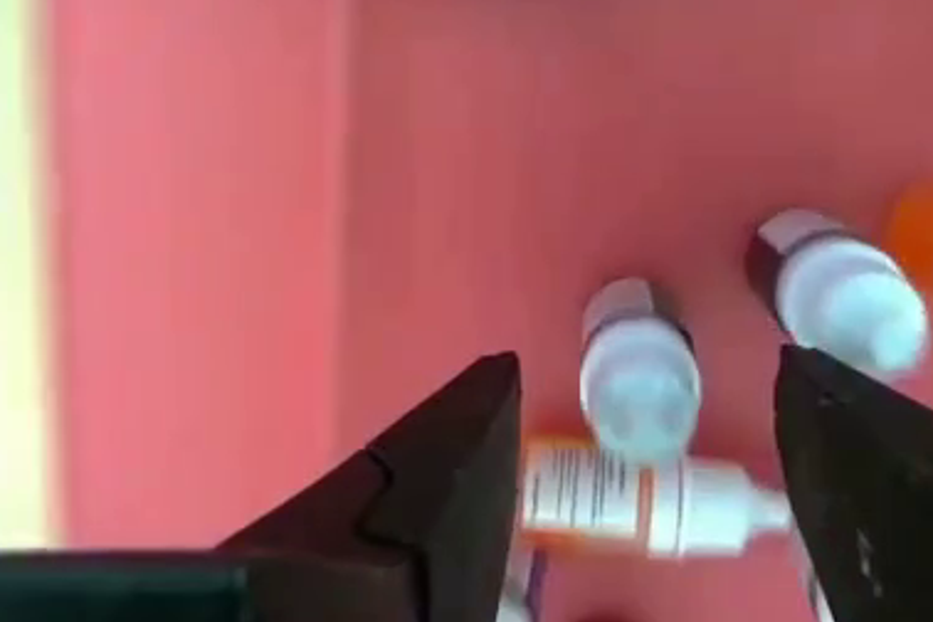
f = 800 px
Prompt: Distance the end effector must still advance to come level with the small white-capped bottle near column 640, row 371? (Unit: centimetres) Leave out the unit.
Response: 0.6

